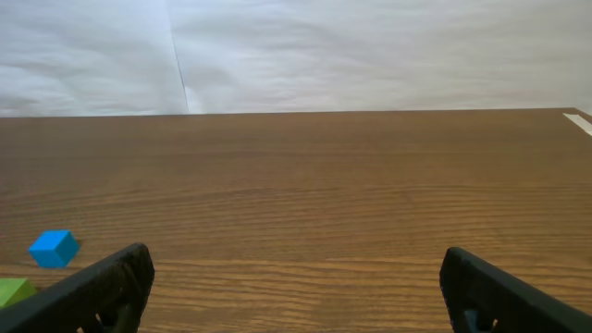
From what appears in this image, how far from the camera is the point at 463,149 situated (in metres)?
0.483

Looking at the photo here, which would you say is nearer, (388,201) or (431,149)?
(388,201)

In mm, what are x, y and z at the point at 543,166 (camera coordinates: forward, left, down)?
(434, -359, -4)

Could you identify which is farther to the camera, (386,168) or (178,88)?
(178,88)

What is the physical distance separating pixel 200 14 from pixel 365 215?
447mm

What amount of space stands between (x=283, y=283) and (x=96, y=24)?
0.569 m

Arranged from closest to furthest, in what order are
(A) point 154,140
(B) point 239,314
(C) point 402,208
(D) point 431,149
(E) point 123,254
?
(E) point 123,254 < (B) point 239,314 < (C) point 402,208 < (D) point 431,149 < (A) point 154,140

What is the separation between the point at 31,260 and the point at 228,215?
0.208 m

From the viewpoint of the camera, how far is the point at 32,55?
576 millimetres

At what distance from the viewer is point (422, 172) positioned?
1.417 ft

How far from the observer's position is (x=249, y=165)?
1.522 ft

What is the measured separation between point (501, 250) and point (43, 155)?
677 mm

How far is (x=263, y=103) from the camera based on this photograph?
0.621 m

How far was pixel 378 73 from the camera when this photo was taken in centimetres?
58.1

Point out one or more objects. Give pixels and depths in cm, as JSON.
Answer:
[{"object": "blue cube", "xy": [54, 249], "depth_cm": 29.9}, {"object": "pale wall", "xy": [371, 55], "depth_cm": 56.4}]

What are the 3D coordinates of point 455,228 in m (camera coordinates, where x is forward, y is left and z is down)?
(0.337, -0.180, 0.066)

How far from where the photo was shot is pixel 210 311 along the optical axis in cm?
26.3

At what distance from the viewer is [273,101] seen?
618mm
